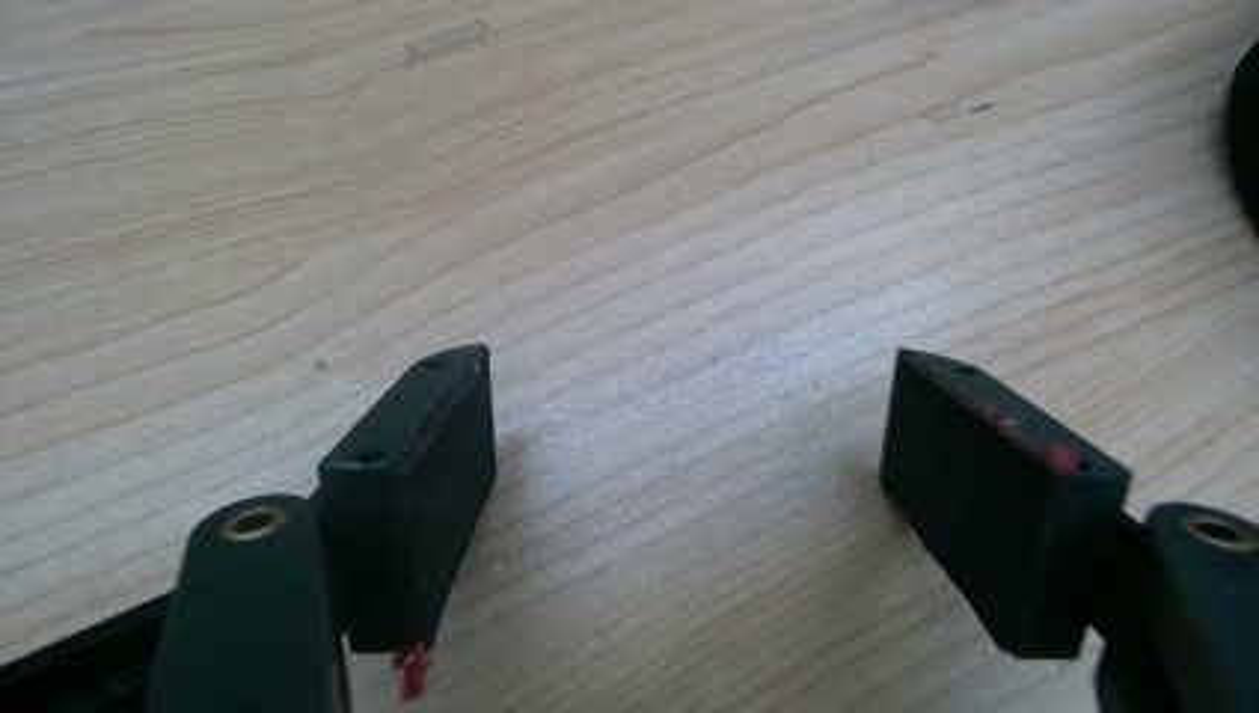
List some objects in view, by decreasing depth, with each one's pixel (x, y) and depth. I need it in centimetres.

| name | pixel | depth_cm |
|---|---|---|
| black object | [1025, 515] | 7.6 |
| black object | [259, 607] | 6.0 |

